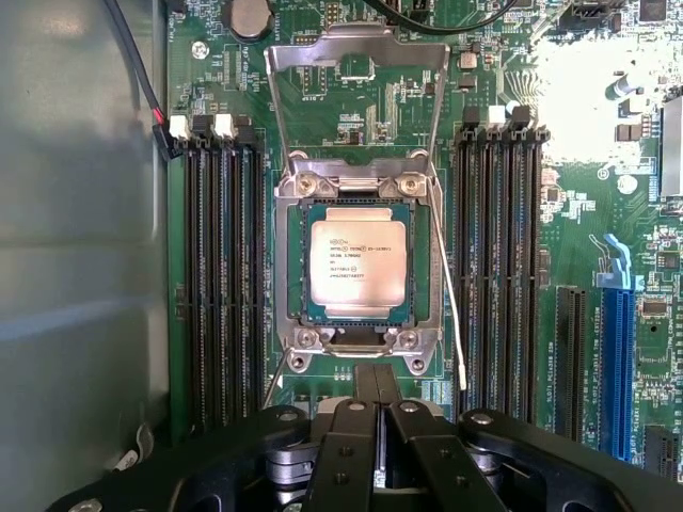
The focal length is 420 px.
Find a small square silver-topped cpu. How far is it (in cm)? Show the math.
Location: (359, 255)
Opposite edges: (358, 208), (358, 317)
Apparent size = 317 - 208 = 109 px
Physical size ~ 4.9 cm
Distance from the camera = focal length * physical size / apparent size = 420 * 4.9 / 109 = 18.9 cm
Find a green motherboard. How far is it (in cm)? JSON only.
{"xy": [591, 223], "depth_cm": 19.0}
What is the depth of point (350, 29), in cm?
13.1
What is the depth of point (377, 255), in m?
0.188
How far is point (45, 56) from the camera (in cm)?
12.7
